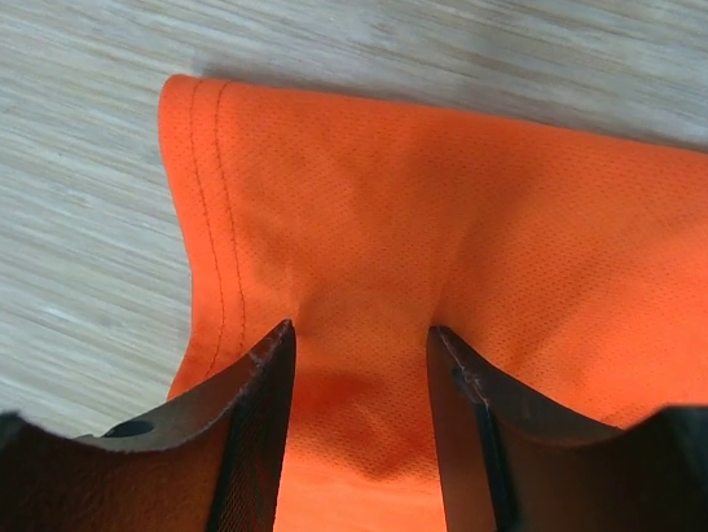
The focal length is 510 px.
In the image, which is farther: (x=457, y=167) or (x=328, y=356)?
(x=328, y=356)

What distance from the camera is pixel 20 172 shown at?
0.556 feet

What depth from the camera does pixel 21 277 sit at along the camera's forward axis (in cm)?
19.0

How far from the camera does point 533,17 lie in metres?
0.110

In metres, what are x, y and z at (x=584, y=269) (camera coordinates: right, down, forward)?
(0.059, 0.001, 0.128)

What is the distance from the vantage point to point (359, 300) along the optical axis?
15.1cm

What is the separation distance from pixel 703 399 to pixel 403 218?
9.9 centimetres

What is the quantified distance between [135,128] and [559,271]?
12.6 centimetres

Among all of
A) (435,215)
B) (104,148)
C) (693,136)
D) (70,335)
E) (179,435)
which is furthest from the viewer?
(70,335)

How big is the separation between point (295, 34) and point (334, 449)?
0.408 feet

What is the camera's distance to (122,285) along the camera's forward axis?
178mm

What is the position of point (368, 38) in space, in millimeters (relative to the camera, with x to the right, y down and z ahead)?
(4, -54, 122)

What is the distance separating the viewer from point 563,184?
0.121 metres

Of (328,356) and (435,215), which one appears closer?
(435,215)

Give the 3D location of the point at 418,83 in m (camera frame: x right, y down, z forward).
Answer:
(0.016, -0.044, 0.123)

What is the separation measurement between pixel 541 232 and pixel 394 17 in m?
0.063

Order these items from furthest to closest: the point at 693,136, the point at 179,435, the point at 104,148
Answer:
the point at 104,148, the point at 693,136, the point at 179,435

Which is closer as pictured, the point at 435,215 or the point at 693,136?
the point at 693,136

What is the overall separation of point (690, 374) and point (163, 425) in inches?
5.28

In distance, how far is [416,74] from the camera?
4.82 inches

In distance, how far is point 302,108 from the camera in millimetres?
128

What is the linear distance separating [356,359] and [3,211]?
13.2 centimetres

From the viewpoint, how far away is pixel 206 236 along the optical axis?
15.1 cm
